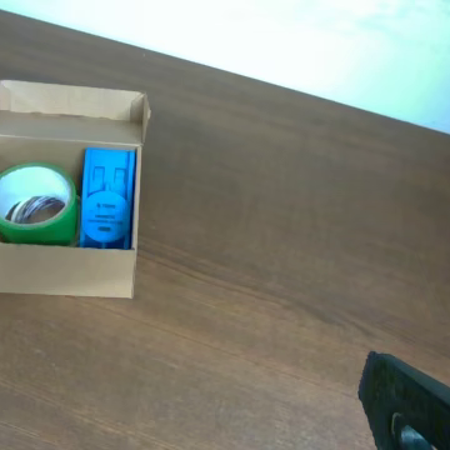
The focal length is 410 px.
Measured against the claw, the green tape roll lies left.
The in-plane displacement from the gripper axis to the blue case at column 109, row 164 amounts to 2.7 inches to the left and 2.1 inches down.
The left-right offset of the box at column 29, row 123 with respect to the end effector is 6.4 inches to the left.
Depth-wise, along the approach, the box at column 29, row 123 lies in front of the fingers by 15.3 inches.
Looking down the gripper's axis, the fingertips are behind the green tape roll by 13.6 inches.
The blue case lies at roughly 17.2 inches from the camera.
